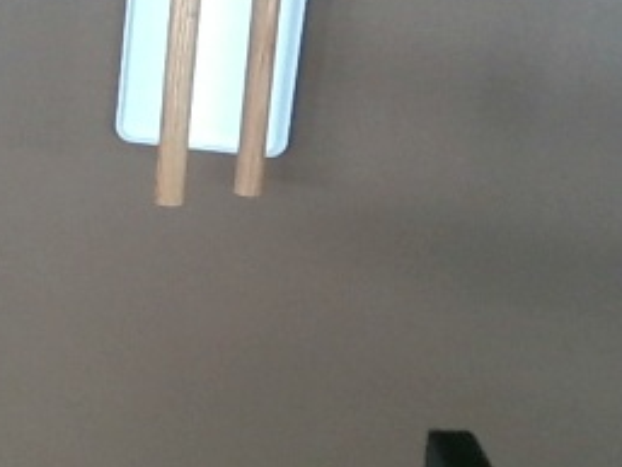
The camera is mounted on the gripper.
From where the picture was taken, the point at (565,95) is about 59.6 cm away.
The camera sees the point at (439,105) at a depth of 59.0 cm.
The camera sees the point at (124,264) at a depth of 60.5 cm.
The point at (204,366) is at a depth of 63.3 cm.
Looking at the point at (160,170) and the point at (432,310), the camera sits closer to the point at (160,170).
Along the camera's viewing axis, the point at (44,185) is 58.3 cm out.
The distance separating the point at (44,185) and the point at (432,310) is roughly 26.4 cm.
